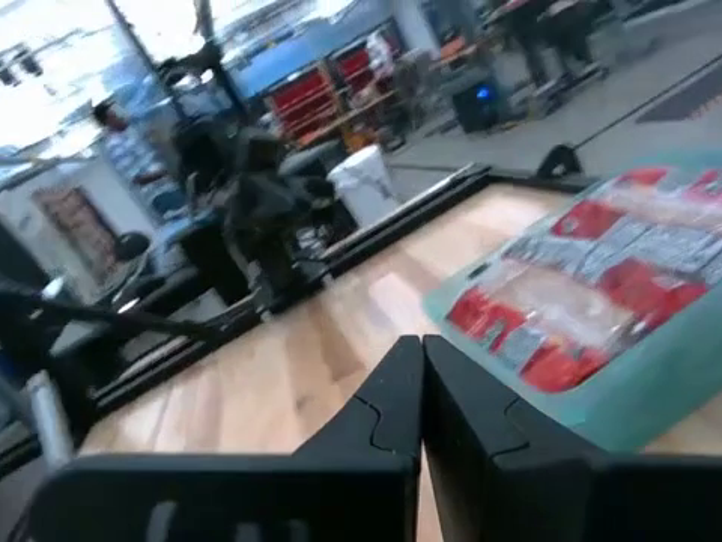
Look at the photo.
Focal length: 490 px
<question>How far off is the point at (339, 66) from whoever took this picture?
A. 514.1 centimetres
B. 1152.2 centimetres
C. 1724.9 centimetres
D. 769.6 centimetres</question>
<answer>A. 514.1 centimetres</answer>
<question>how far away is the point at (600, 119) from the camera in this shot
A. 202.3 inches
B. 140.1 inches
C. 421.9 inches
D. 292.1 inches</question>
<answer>B. 140.1 inches</answer>
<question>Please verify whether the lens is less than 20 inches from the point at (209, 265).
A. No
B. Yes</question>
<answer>A. No</answer>
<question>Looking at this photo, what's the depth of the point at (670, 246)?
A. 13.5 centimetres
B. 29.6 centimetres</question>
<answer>B. 29.6 centimetres</answer>
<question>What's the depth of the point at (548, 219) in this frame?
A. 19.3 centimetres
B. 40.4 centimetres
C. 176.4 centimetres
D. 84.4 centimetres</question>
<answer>B. 40.4 centimetres</answer>
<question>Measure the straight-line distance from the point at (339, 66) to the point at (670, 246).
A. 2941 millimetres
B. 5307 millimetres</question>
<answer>B. 5307 millimetres</answer>
